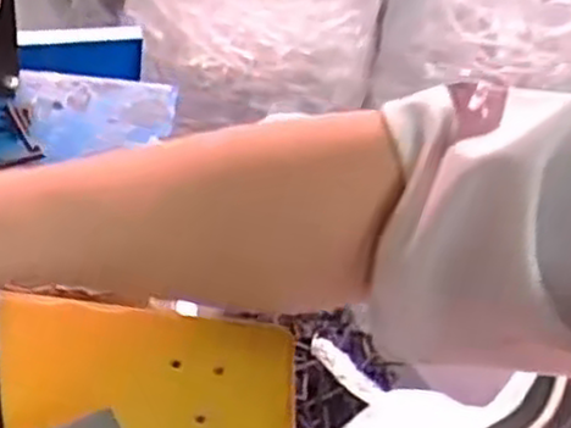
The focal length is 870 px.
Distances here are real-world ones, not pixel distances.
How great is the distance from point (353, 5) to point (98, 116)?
0.60m

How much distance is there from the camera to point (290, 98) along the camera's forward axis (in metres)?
1.13

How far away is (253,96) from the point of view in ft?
3.67

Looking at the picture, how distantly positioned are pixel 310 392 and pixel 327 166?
0.53 metres

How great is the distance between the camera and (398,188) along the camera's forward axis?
1.353 ft

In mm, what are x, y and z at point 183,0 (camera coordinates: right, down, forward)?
(-125, -259, 1060)

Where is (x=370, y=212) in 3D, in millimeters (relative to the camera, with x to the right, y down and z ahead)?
(35, -1, 417)

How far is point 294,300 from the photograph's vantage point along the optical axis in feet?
1.42

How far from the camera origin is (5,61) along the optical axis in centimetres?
55.1

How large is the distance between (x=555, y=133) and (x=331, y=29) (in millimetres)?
755

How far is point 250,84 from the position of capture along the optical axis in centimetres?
110.4

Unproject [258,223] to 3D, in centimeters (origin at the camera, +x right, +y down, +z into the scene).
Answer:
(-1.4, 0.4, 41.2)

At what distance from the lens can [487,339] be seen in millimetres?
434

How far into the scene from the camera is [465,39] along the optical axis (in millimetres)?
1117

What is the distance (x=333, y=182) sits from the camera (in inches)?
16.16
